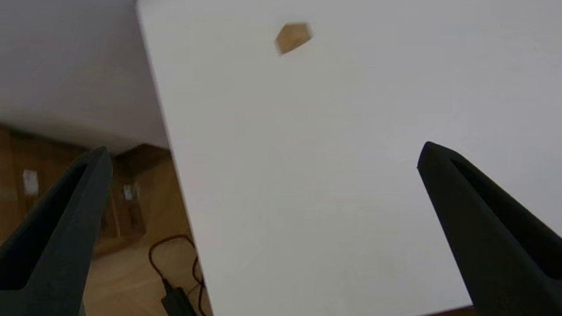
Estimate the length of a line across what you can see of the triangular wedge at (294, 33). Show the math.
Physical size ≈ 4.9 cm
Opposite edges: (275, 43), (309, 27)
Size in the image = √((309 − 275)² + (43 − 27)²) = 38 px
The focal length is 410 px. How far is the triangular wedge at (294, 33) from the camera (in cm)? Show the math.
Distance = focal length × physical size / size in the image = 410 × 4.9 / 38 = 52.9 cm
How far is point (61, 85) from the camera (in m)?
0.891
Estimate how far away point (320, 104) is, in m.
0.536
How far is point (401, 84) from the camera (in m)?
0.493
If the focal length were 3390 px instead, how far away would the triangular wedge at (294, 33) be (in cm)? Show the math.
Distance = focal length × physical size / size in the image = 3390 × 4.9 / 38 = 437.1 cm
